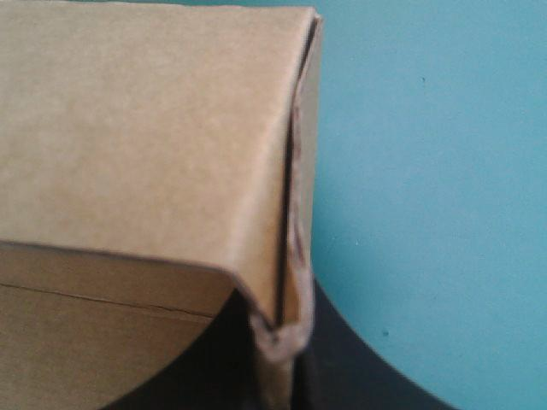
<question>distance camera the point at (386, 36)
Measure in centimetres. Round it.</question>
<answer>29 cm from the camera.</answer>
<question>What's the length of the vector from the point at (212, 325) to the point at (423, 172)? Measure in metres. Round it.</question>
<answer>About 0.23 m, straight-line.</answer>
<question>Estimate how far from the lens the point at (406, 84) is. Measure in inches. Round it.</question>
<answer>11 in or so.</answer>
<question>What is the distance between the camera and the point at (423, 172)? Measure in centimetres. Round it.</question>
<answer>28 cm or so.</answer>
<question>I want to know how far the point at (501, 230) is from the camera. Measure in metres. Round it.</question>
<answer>Approximately 0.27 m.</answer>
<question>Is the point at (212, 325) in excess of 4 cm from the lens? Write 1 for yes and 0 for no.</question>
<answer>1</answer>
